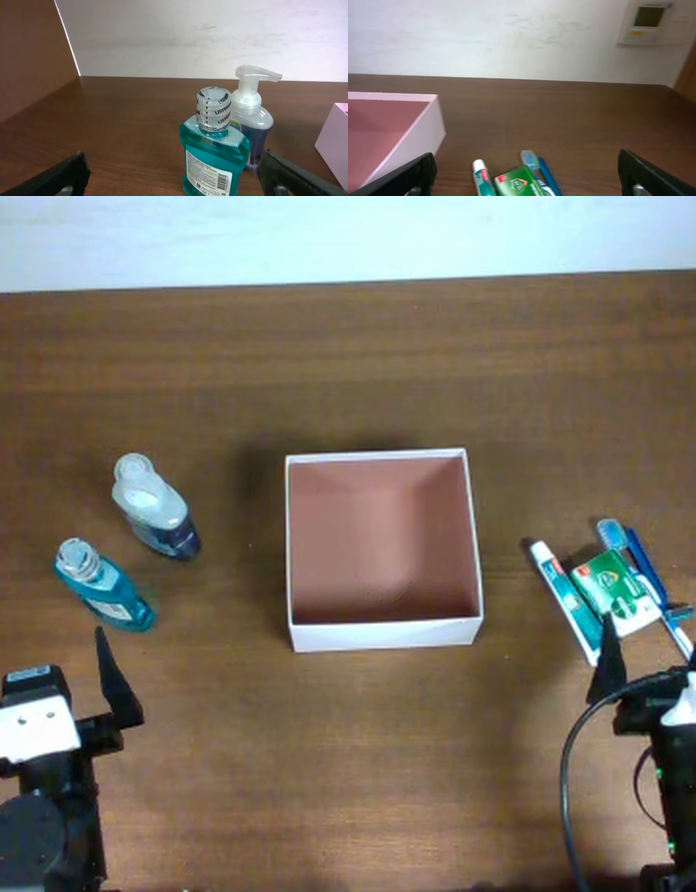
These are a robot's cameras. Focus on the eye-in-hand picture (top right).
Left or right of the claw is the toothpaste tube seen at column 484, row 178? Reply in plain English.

For the toothpaste tube seen at column 484, row 178, it's left.

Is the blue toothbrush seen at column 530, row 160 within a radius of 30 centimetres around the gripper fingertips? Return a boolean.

True

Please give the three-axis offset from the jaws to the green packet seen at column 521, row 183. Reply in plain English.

Move the gripper 0.0 centimetres right, 13.5 centimetres down and 9.8 centimetres forward.

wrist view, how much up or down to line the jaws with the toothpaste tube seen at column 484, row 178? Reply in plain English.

Looks like 14.2 centimetres down.

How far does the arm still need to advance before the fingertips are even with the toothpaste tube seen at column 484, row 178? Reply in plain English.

I'd say 11.0 centimetres.

